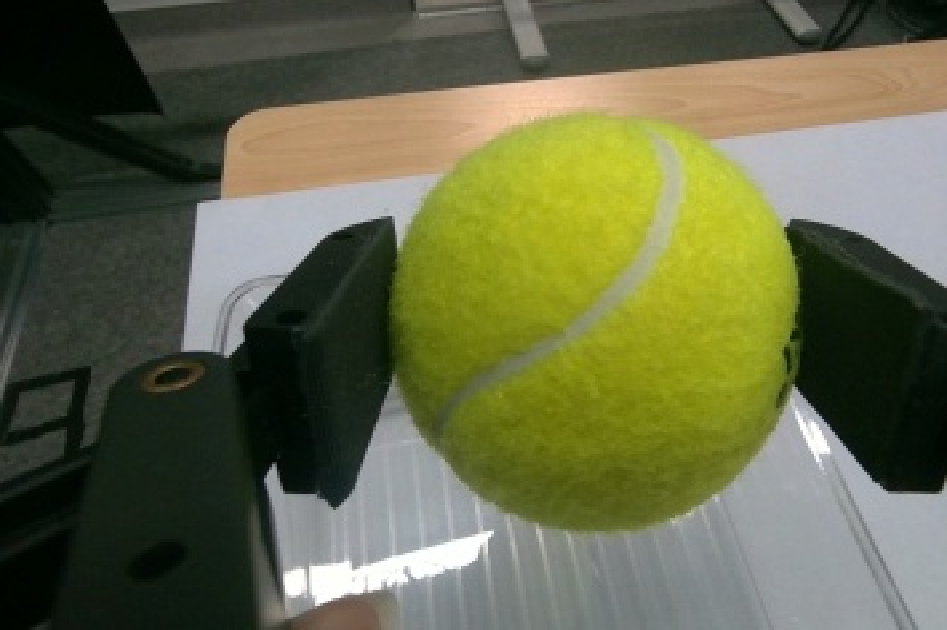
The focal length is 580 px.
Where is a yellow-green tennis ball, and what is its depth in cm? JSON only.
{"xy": [596, 294], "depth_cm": 7.7}
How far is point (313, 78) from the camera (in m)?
1.44
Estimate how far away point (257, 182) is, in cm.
33.6
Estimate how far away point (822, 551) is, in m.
0.21
